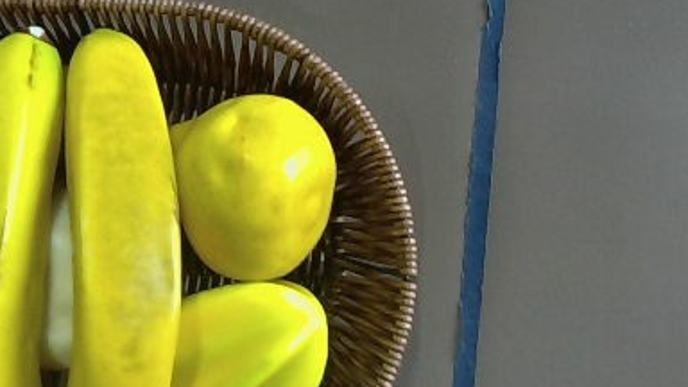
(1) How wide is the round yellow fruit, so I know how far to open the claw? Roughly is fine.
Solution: 6 centimetres
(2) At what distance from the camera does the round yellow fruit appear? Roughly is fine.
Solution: 32 centimetres
